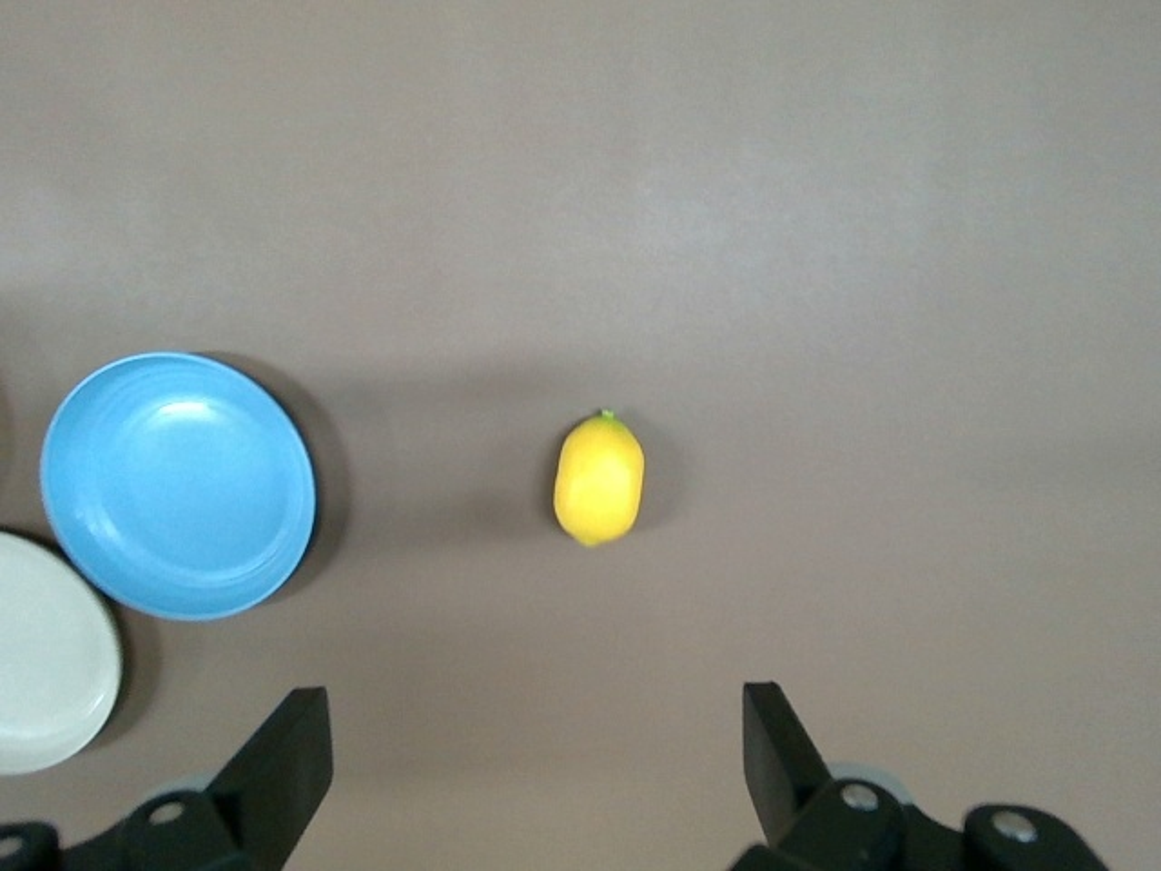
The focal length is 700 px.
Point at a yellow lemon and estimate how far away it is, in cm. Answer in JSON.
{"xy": [599, 479], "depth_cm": 44.8}
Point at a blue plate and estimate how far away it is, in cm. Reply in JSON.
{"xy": [180, 487], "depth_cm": 51.0}
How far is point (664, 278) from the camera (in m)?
0.48
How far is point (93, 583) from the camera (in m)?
0.53
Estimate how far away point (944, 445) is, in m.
0.50
